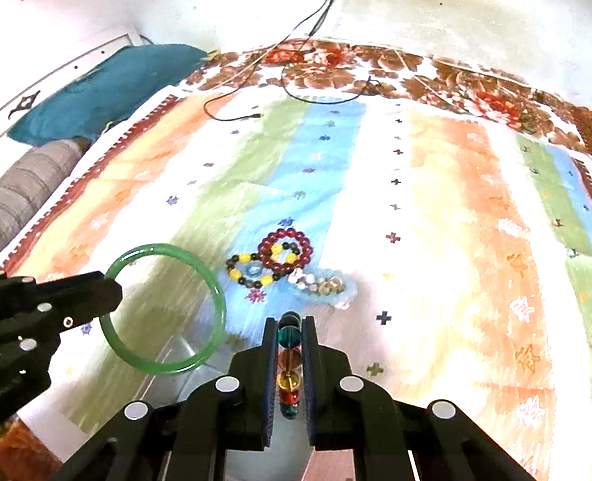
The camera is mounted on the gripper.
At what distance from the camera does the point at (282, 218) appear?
From the lens, the point at (282, 218) is about 403 mm away.
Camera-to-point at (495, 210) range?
From the lens, the point at (495, 210) is about 393 mm away.
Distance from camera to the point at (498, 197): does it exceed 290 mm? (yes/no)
Yes.
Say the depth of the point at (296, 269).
The point at (296, 269) lies at roughly 345 mm from the camera.
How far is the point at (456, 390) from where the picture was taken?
From where the picture was taken, the point at (456, 390) is about 229 mm away.
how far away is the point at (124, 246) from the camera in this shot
The point at (124, 246) appears at a camera distance of 383 mm.
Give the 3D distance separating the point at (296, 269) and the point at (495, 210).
Measured point to point, the point at (296, 269) and the point at (495, 210) are 333 mm apart.
